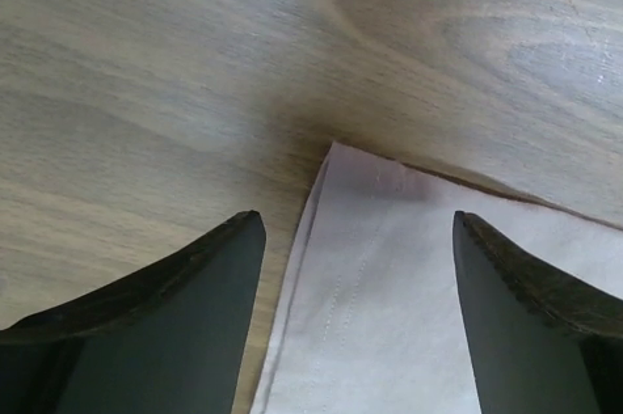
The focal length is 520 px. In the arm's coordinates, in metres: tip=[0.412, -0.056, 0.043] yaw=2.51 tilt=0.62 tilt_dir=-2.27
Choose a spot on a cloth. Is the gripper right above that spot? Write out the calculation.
Cloth: at (366, 391)
Spot straight below the gripper: (356, 195)
Error right in the image ≈ 0.002 m
Error up in the image ≈ -0.083 m
Image right, in the arm's axes = (cos(yaw), sin(yaw)) = (cos(2.51), sin(2.51)) = (-0.807, 0.590)
Image up, in the arm's axes = (-sin(yaw), cos(yaw)) = (-0.590, -0.807)
Move = error right * image right + error up * image up = 0.002 * (-0.807, 0.590) + (-0.083) * (-0.590, -0.807) = (0.047, 0.068) m
New position = tip + move = (0.412, -0.056) + (0.047, 0.068) = (0.459, 0.012) m
Length of the move = sqrt(0.047^2 + 0.068^2) = 0.083 m
Lined up (within 0.02 m)? 0.083 >= 0.02, so no
